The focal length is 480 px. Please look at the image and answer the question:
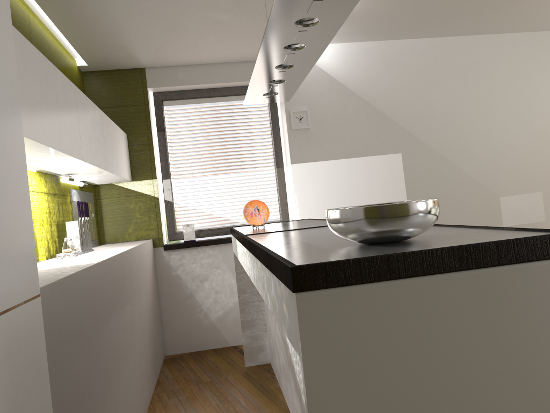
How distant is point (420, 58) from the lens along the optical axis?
184 inches

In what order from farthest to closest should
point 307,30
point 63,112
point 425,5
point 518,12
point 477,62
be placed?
point 477,62 → point 518,12 → point 425,5 → point 63,112 → point 307,30

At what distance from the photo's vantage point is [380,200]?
459 centimetres

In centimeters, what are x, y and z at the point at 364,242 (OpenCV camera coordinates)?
(24, 10, 127)

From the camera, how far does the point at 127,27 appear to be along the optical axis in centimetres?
346

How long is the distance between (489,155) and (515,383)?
4156 mm

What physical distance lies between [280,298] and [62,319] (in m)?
0.90

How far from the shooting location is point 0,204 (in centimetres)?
126

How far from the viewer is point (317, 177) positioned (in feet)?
14.8

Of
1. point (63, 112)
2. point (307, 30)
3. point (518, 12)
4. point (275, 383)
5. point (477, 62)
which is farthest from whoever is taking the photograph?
point (477, 62)

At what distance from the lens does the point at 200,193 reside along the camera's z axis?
466 centimetres

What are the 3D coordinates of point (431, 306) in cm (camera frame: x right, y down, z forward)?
(33, 21, 100)

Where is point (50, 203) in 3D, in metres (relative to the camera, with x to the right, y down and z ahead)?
(-1.45, -0.02, 3.09)

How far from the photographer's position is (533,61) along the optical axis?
15.9 ft

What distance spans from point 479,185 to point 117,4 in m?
3.64

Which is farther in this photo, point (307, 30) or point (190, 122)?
point (190, 122)

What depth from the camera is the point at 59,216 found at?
10.6ft

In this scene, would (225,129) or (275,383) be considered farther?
(225,129)

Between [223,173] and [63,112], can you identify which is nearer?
[63,112]

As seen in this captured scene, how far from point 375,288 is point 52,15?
121 inches

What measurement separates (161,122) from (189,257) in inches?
52.1

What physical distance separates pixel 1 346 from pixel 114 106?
3.52 m

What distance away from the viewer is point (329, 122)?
4.53 meters
